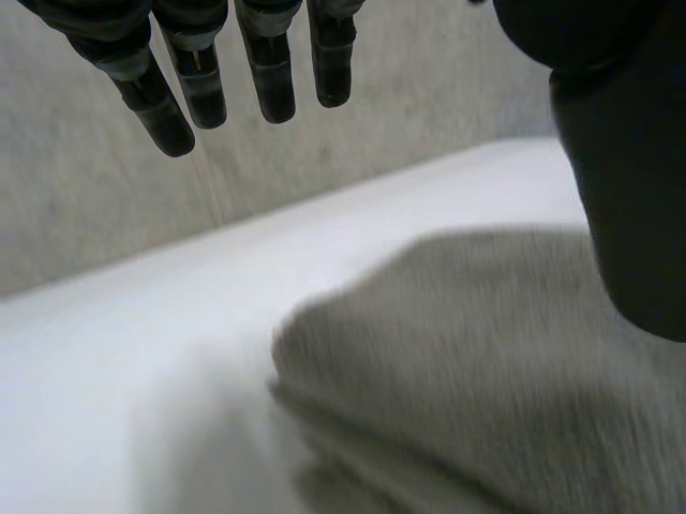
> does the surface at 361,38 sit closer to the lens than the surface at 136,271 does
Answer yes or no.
No.
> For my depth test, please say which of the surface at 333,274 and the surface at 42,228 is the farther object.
surface at 42,228
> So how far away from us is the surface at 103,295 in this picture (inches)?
19.2
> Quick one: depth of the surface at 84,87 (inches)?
21.6
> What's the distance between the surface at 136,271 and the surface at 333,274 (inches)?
11.9
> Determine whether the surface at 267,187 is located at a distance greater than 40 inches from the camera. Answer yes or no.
No.
